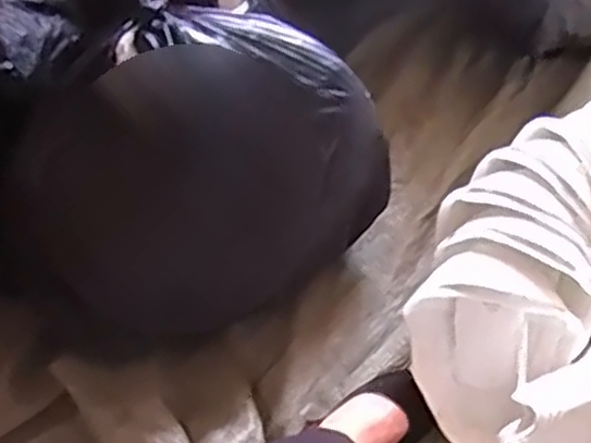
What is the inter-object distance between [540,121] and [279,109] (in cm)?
33.3

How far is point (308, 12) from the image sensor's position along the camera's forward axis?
1.237 meters

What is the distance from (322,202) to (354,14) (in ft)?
1.458

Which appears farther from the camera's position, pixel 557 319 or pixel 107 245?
pixel 107 245

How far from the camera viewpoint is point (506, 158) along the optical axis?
96.8cm

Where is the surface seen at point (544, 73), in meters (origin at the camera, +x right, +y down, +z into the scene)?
(0.404, -0.241, 1.259)

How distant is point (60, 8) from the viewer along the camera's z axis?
3.287ft

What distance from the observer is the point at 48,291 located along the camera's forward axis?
986mm

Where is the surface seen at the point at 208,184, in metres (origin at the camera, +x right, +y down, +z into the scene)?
(-0.100, -0.043, 0.953)

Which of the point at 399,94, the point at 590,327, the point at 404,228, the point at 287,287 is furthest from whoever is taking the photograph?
the point at 399,94

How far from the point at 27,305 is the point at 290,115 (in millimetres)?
387

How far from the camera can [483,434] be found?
0.872 meters

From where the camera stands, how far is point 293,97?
92.3 centimetres

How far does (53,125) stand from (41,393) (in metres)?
0.309

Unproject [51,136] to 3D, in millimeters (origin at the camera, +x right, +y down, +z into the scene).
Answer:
(-272, -95, 942)

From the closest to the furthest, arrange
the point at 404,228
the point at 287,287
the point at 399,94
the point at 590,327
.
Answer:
the point at 590,327 < the point at 287,287 < the point at 404,228 < the point at 399,94

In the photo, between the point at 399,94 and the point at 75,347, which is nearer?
the point at 75,347

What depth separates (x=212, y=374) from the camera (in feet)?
3.094

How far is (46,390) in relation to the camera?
3.147ft

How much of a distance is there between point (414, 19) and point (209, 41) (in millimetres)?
467

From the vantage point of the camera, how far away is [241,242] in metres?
0.951

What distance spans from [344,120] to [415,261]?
0.213m

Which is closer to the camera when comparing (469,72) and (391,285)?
(391,285)
